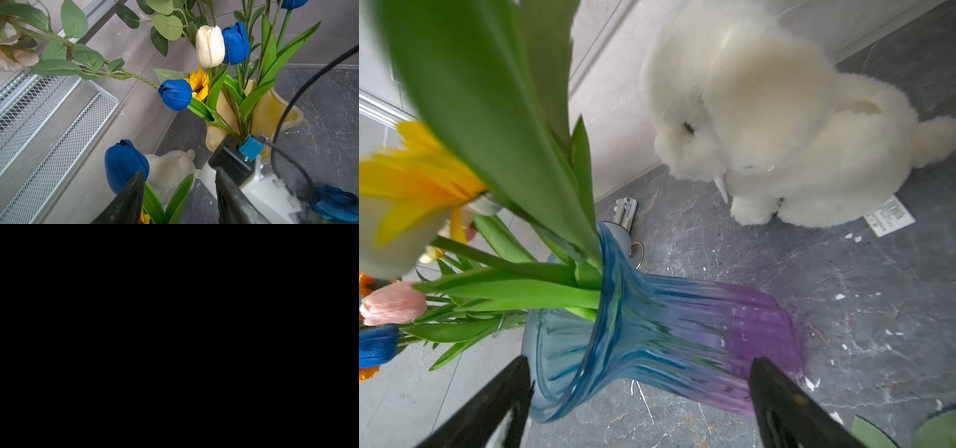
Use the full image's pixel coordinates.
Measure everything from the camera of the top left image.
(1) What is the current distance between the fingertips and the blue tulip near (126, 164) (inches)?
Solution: Roughly 1.8 in
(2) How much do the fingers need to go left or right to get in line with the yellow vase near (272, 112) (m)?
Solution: Right 0.144 m
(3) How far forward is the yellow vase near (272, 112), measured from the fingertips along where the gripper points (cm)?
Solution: Roughly 10.7 cm
